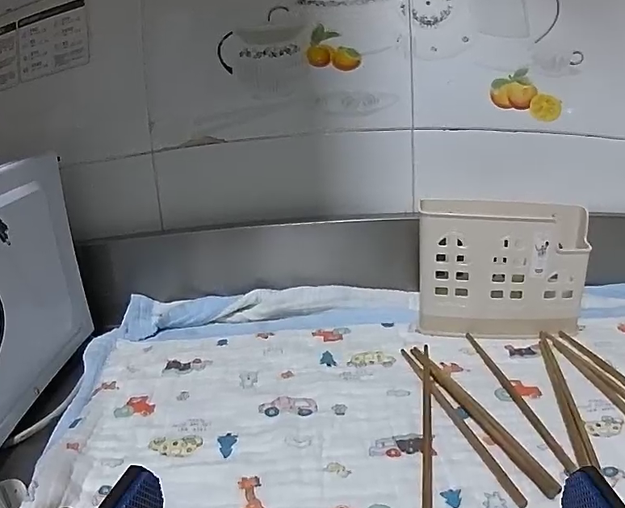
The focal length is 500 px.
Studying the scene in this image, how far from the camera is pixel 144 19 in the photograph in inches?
22.20

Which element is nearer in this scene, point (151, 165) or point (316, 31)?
point (316, 31)

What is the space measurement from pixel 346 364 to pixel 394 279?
0.546 ft

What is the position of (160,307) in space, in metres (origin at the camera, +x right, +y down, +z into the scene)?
(-0.201, 0.065, 0.634)

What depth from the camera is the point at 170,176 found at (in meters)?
0.630

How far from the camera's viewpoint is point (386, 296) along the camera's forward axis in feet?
2.026

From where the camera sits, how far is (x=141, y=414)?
443mm

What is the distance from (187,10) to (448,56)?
0.327 m

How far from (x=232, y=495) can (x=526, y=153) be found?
0.534 m

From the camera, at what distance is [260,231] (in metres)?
0.619

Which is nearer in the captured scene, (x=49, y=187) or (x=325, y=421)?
(x=325, y=421)

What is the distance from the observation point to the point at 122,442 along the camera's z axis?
404mm

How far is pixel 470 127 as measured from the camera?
1.959ft

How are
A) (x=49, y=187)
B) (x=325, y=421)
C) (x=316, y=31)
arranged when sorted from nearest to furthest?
(x=325, y=421)
(x=49, y=187)
(x=316, y=31)

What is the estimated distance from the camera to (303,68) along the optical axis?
1.915 ft

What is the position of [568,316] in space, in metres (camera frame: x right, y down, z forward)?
(0.292, 0.065, 0.514)

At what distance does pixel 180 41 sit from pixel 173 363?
0.390 m

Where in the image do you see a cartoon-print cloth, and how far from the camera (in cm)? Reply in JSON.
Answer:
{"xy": [276, 455], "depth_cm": 37.8}
